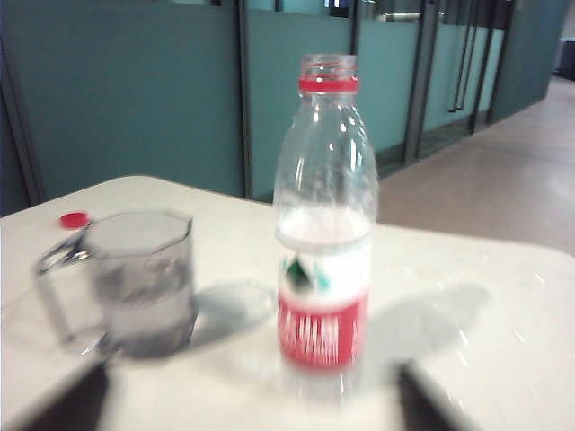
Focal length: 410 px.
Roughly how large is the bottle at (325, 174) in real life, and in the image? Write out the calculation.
True size ≈ 18.6 cm
Edges: (325, 54), (325, 368)
Size in the image = 368 - 54 = 314 px
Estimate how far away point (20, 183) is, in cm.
130.5
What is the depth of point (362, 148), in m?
0.222
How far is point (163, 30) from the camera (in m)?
1.554
